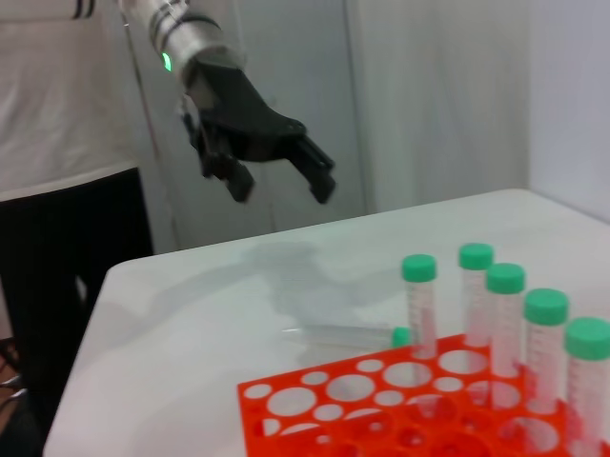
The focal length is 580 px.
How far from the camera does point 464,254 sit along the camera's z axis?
365 mm

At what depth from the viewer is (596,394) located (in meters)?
0.288

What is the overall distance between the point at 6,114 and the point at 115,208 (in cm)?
26.4

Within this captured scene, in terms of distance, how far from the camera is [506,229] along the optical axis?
29.66 inches

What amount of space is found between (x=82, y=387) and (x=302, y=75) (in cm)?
141.4

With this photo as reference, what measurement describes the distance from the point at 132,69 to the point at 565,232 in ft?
4.624

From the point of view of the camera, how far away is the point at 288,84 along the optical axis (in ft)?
5.838

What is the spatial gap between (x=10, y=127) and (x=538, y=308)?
918 millimetres

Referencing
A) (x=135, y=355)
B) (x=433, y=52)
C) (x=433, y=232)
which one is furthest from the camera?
(x=433, y=52)

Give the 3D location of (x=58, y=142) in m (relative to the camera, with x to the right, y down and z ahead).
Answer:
(-0.439, -0.152, 1.011)

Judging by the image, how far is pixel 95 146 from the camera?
107.0 cm

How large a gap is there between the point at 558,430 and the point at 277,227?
1657 millimetres

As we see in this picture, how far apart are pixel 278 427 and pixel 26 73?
33.01 inches

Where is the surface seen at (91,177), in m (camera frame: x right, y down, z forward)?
(-0.402, -0.096, 1.064)

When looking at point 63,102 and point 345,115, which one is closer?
point 63,102

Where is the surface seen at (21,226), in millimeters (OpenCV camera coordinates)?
(-503, -7, 1012)

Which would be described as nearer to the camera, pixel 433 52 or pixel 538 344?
pixel 538 344

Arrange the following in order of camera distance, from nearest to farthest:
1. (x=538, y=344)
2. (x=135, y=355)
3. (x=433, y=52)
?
(x=538, y=344), (x=135, y=355), (x=433, y=52)

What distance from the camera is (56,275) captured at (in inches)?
42.13

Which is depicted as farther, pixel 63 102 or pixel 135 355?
pixel 63 102

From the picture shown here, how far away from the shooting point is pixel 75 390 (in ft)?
1.658

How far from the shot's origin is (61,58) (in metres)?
0.981

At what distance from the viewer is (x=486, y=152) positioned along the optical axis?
3.843 ft
